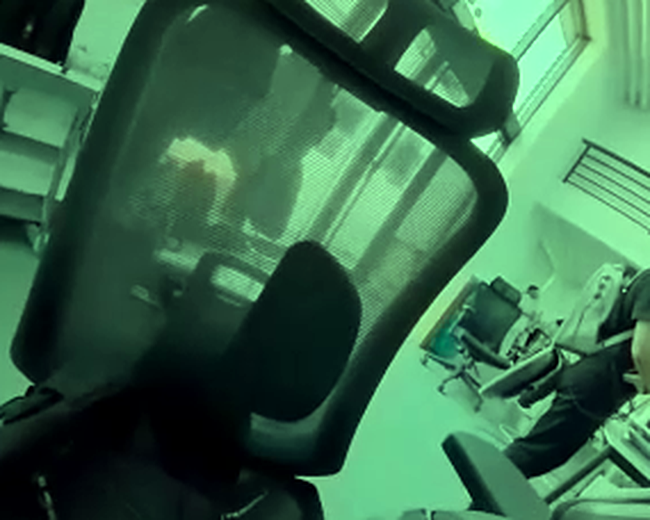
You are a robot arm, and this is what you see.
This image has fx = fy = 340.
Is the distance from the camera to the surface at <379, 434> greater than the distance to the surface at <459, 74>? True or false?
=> True.
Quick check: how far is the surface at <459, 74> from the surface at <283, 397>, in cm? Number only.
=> 49.0
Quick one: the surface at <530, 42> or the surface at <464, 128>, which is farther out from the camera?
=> surface at <530, 42>
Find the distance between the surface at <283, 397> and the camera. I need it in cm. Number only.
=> 43.6
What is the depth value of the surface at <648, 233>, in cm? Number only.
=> 351.1
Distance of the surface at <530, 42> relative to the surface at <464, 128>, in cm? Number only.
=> 420.3
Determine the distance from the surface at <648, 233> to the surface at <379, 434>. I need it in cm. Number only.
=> 475.4
